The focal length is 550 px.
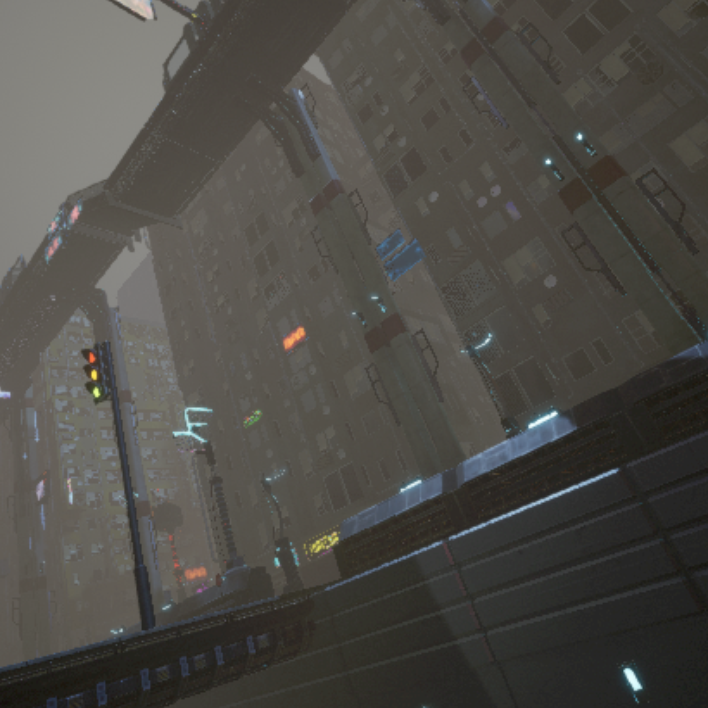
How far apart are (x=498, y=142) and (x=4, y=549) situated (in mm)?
76277

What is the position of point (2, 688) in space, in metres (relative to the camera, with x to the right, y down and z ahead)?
(-8.77, 8.26, 13.27)

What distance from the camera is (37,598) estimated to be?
47256mm

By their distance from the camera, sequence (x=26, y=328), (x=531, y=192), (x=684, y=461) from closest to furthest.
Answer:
(x=684, y=461), (x=531, y=192), (x=26, y=328)

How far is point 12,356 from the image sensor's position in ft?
160

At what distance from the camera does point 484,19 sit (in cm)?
2506

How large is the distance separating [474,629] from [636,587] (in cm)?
496

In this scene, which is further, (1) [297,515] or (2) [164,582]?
(2) [164,582]

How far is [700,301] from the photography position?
18.9 meters

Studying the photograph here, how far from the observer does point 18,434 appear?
52.4 m

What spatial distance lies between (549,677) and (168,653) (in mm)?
11148

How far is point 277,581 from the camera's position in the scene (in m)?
39.2

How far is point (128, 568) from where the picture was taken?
65.8 metres

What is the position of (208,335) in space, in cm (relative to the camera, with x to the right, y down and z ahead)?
(-1306, -169, 4760)

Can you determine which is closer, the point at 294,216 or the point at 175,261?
the point at 294,216

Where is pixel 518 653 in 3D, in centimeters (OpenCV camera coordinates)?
(463, 859, 1688)

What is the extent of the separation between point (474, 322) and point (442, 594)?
49.3ft

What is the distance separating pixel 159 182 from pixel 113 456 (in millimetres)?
48939

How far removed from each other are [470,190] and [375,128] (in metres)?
8.13

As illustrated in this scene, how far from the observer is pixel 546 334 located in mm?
28904

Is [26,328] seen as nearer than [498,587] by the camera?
No

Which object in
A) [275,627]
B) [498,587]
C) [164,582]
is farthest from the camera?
[164,582]

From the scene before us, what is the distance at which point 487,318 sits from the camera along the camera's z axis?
2951cm
